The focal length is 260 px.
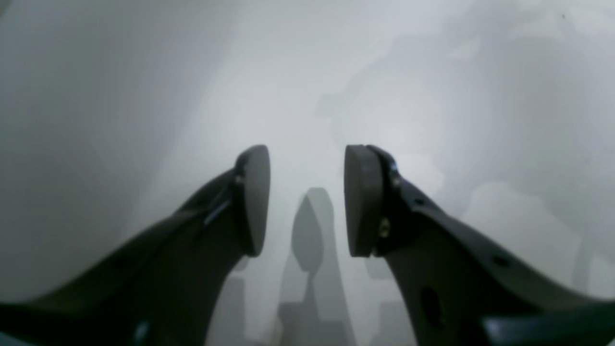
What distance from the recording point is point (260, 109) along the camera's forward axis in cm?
17.7

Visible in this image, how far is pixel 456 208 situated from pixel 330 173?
79 mm

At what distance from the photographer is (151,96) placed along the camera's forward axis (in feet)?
0.601

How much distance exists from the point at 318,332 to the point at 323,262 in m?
0.039

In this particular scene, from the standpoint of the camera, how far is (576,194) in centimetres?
15.4

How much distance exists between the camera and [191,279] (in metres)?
0.070

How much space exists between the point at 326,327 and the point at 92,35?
26.1 cm

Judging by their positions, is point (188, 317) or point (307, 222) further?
point (307, 222)

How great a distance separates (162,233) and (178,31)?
0.184 meters

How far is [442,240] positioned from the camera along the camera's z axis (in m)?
0.066

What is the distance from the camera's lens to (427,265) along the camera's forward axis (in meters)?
0.072

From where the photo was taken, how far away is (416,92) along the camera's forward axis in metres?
0.172

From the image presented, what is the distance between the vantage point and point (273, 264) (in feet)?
0.525

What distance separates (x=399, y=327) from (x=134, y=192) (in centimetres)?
18.5

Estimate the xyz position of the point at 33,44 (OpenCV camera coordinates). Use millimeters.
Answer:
(-212, -100, 193)

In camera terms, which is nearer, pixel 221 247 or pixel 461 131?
pixel 221 247

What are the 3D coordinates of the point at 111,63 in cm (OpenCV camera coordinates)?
(-14.6, -8.2, 18.7)

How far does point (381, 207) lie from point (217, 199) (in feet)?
0.174

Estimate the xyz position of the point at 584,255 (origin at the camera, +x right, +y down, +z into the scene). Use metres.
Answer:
(0.157, 0.046, 0.148)

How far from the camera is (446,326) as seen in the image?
0.065m

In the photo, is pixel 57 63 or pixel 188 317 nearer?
pixel 188 317
